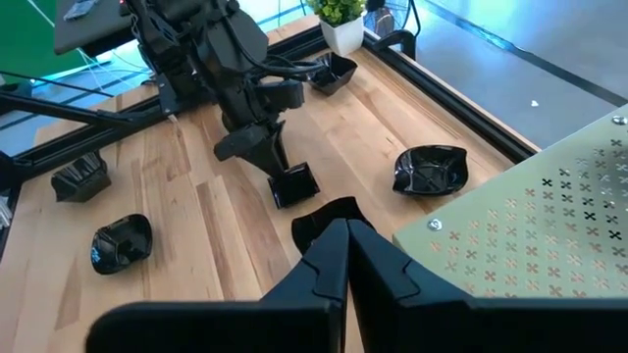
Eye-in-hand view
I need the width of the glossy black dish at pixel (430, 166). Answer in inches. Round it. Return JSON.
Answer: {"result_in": 4}
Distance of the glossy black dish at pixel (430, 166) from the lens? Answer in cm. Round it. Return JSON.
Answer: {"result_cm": 42}
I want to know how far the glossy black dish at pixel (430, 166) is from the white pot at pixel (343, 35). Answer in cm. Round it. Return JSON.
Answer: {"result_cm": 35}
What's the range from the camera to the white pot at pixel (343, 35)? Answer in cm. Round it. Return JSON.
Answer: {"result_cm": 63}
